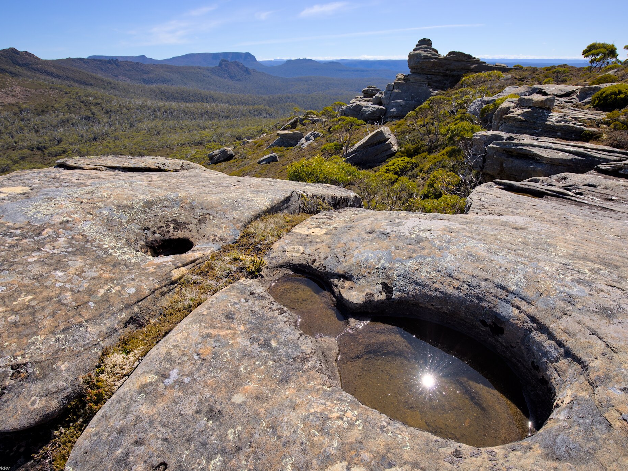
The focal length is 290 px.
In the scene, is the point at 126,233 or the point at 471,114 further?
the point at 471,114

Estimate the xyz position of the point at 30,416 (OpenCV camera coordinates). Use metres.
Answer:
(-3.84, 2.45, 4.12)

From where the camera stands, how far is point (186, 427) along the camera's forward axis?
12.6 ft

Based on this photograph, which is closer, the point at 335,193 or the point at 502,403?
the point at 502,403

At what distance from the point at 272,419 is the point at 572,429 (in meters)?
3.59

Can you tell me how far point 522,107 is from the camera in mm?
20841

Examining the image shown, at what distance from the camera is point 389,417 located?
13.0 ft

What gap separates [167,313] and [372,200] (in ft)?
57.9

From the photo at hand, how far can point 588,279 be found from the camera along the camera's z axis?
509 centimetres

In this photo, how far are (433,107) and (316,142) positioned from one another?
26562 millimetres

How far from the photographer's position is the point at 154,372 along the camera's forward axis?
4.48m

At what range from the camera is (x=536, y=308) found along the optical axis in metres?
4.80

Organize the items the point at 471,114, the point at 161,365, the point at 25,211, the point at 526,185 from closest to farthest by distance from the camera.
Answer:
the point at 161,365 < the point at 25,211 < the point at 526,185 < the point at 471,114

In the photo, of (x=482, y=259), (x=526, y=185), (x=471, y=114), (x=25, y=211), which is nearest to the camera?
(x=482, y=259)

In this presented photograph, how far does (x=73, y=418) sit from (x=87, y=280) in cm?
246

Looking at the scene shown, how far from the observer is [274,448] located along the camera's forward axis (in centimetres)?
355

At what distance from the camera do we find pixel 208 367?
452cm

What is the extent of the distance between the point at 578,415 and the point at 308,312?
4.51m

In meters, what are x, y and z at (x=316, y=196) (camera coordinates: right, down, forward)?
(0.12, -1.49, 11.00)

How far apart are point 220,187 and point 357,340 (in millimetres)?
7103

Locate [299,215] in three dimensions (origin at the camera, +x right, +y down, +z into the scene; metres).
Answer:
(-0.46, -0.70, 9.89)

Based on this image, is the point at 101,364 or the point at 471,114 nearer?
the point at 101,364

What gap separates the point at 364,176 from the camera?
26.8 meters
